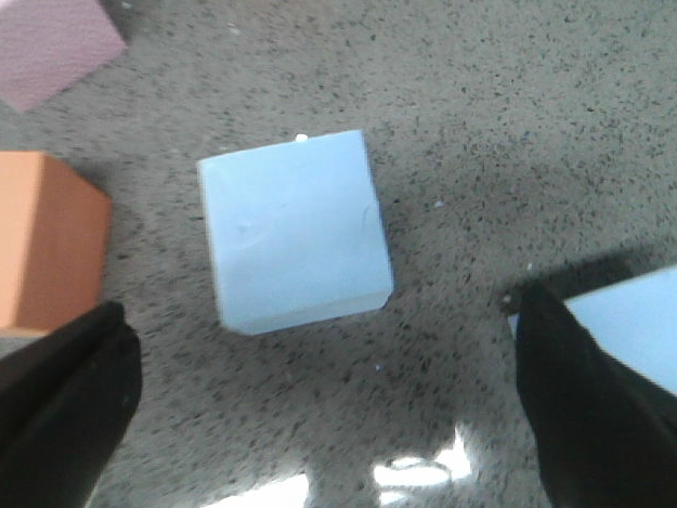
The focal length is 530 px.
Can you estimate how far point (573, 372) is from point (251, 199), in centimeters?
12.5 cm
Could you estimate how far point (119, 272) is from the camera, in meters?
0.236 m
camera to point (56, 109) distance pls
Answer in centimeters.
25.1 cm
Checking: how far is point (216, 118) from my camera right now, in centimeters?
25.2 cm
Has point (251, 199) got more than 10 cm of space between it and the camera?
Yes
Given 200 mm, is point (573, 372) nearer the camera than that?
Yes
